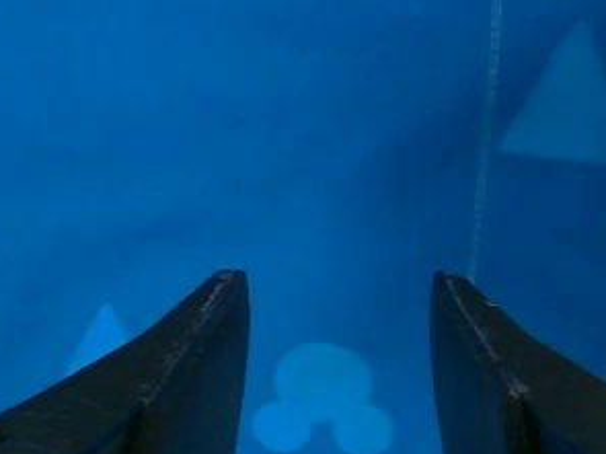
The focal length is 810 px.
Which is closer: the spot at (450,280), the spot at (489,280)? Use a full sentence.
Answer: Weighing the spot at (450,280) against the spot at (489,280) for camera distance, the nearer is the spot at (450,280).
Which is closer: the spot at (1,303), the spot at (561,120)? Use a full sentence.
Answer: Weighing the spot at (1,303) against the spot at (561,120) for camera distance, the nearer is the spot at (561,120).
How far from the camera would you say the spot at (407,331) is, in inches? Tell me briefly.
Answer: The camera depth at the spot at (407,331) is 8.0 in.
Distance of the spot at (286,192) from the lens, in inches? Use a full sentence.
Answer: The distance from the camera to the spot at (286,192) is 7.8 in.
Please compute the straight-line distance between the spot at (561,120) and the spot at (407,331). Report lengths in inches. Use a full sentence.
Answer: The spot at (407,331) lies at a distance from the spot at (561,120) of about 2.5 in.
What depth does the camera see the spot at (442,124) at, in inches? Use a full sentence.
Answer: From where the picture was taken, the spot at (442,124) is about 7.5 in away.
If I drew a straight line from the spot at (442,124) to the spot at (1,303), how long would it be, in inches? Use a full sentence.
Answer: The direct distance between the spot at (442,124) and the spot at (1,303) works out to 4.9 in.
